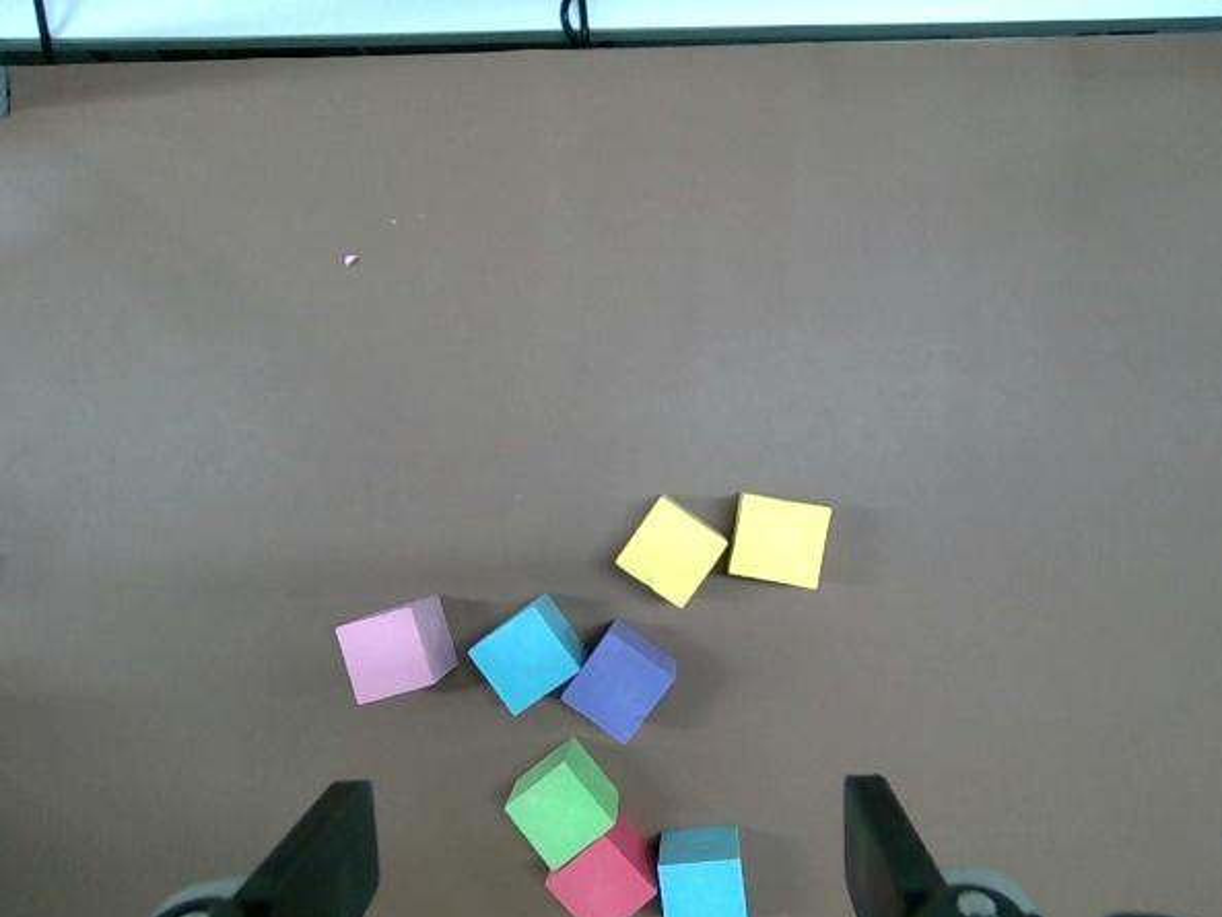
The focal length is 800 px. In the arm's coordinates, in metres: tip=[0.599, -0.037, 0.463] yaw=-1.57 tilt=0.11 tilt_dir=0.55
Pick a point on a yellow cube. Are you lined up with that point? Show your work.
Yellow cube: at (670, 555)
Going straight down, the gripper lands at: (677, 568)
Error right in the image: about -0.005 m
Error up in the image: about 0.009 m
Image right, in the arm's axes = (cos(yaw), sin(yaw)) = (cos(-1.57), sin(-1.57)) = (0.001, -1.000)
Image up, in the arm's axes = (-sin(yaw), cos(yaw)) = (1.000, 0.001)
Move = error right * image right + error up * image up = -0.005 * (0.001, -1.000) + 0.009 * (1.000, 0.001) = (0.009, 0.005) m
Target = tip + move = (0.599, -0.037) + (0.009, 0.005) = (0.608, -0.032) m
Length of the move = sqrt(0.009^2 + 0.005^2) = 0.010 m
Lined up (within 0.02 m)? 0.010 < 0.02, so yes
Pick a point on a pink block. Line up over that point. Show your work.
Pink block: at (400, 648)
Going straight down, the gripper lands at: (677, 568)
Error right in the image: about -0.200 m
Error up in the image: about -0.056 m
Image right, in the arm's axes = (cos(yaw), sin(yaw)) = (cos(-1.57), sin(-1.57)) = (0.001, -1.000)
Image up, in the arm's axes = (-sin(yaw), cos(yaw)) = (1.000, 0.001)
Move = error right * image right + error up * image up = -0.200 * (0.001, -1.000) + (-0.056) * (1.000, 0.001) = (-0.056, 0.200) m
Target = tip + move = (0.599, -0.037) + (-0.056, 0.200) = (0.543, 0.163) m
Length of the move = sqrt((-0.056)^2 + 0.200^2) = 0.208 m
Lined up before moving (within 0.02 m)? 0.208 >= 0.02, so no
